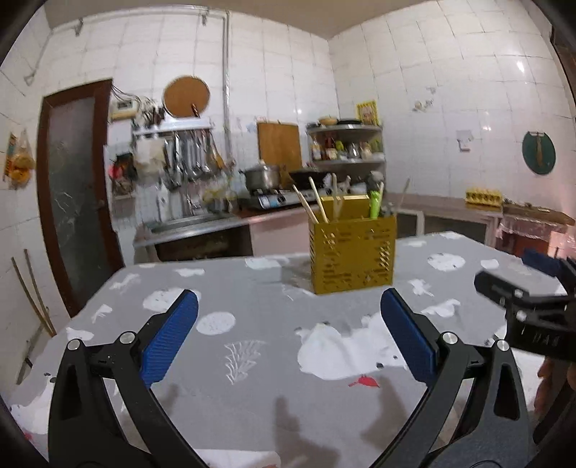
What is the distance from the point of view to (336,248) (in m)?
0.36

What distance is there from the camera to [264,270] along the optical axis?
1.594 feet

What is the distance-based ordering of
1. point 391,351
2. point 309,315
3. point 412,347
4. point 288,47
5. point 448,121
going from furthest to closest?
point 288,47 → point 448,121 → point 309,315 → point 391,351 → point 412,347

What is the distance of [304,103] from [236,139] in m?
0.85

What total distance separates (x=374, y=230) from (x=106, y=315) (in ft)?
1.67

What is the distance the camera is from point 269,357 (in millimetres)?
236

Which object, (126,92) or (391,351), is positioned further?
(126,92)

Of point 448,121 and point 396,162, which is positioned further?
point 396,162

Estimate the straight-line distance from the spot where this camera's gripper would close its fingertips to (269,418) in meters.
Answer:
0.14

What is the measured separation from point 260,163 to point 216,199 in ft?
1.39

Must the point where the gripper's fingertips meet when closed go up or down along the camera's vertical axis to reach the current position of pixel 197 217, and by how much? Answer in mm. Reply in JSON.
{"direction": "up", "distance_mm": 107}

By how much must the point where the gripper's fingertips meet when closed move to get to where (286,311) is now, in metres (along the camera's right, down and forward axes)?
(-0.002, 0.095, 0.205)

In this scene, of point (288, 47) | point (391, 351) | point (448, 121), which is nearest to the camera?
point (391, 351)

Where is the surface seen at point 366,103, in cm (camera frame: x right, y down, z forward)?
(81.3, -129.5, 192.5)

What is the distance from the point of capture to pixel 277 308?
1.127 ft

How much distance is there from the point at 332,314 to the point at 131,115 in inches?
64.61

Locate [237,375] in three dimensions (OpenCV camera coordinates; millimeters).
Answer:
(-57, 163, 205)

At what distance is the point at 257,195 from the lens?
139.2 centimetres

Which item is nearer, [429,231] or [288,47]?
[429,231]

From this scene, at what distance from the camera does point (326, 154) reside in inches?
77.99

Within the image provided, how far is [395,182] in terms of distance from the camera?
1.91m

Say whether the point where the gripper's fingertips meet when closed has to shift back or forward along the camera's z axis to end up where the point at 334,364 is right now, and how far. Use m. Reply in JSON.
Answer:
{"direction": "forward", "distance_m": 0.085}

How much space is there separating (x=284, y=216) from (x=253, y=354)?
112.1 cm

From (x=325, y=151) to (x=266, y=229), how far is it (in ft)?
3.79

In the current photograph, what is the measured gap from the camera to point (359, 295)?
14.18 inches

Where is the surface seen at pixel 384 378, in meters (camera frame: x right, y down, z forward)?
(0.103, 0.159, 0.180)

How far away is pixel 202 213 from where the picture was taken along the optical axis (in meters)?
1.47
